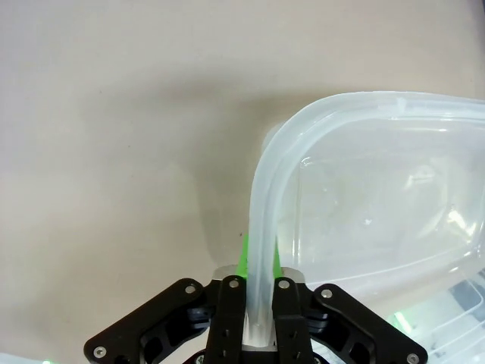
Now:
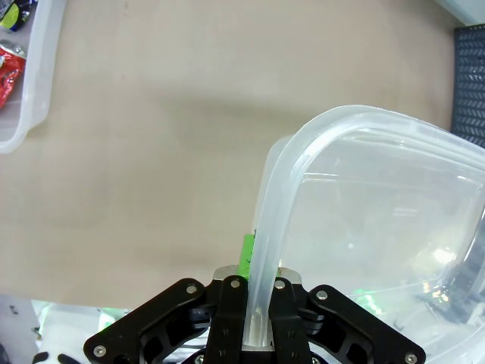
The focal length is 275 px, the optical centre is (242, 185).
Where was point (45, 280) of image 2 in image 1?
out of view
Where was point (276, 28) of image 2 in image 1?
out of view
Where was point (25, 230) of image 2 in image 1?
out of view
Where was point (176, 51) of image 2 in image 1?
out of view
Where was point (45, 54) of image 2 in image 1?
out of view
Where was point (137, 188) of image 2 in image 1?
out of view
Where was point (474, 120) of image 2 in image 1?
out of view
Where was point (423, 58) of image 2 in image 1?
out of view
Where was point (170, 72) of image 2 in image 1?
out of view
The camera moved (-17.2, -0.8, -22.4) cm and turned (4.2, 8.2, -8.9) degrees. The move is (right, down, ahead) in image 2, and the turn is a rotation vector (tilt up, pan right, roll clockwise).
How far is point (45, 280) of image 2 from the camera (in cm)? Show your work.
Match in image 1: out of view, so can't triangulate
Depth ≈ 33.2 cm
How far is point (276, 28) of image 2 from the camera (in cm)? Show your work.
Match in image 1: out of view, so can't triangulate
Depth ≈ 31.2 cm
